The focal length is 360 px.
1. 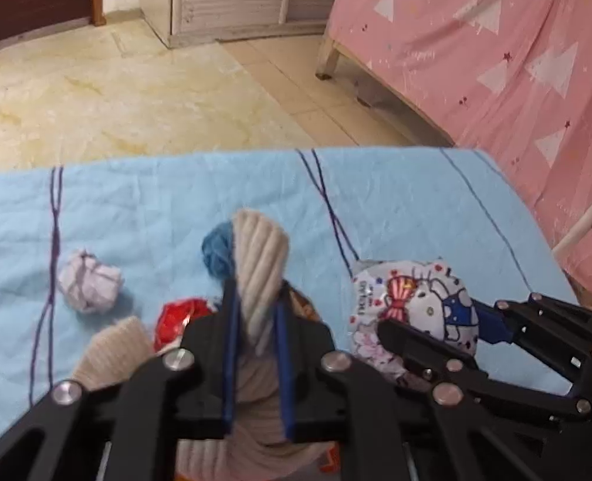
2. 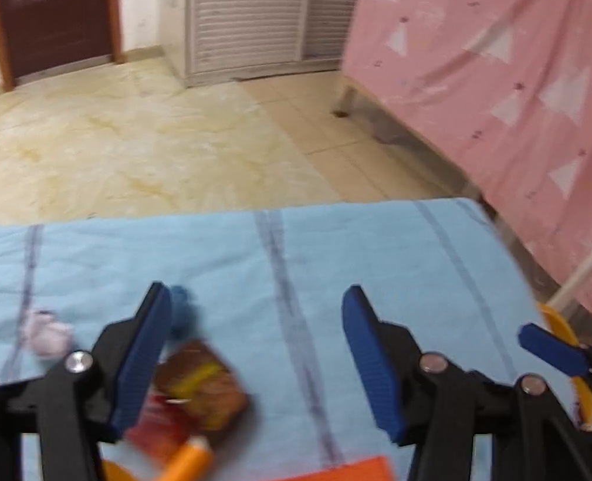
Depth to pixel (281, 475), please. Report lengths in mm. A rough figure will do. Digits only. 182
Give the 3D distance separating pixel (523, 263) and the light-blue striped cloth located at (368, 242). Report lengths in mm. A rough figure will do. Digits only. 1331
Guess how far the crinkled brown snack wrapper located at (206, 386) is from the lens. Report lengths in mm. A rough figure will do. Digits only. 183
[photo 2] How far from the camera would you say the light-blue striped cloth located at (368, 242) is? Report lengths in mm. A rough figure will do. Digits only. 315
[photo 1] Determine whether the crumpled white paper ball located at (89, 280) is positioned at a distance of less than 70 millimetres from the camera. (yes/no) No.
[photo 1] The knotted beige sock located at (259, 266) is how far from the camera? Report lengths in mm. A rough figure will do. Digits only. 102
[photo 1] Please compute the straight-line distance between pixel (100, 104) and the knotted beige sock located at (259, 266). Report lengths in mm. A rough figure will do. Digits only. 1669
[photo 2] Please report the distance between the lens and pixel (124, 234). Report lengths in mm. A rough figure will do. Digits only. 272
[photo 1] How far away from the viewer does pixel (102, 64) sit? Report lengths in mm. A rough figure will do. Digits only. 1564
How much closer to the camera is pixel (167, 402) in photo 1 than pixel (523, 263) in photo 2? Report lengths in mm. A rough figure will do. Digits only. 1230
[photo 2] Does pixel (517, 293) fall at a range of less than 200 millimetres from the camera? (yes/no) No.
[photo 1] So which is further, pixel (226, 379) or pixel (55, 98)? pixel (55, 98)
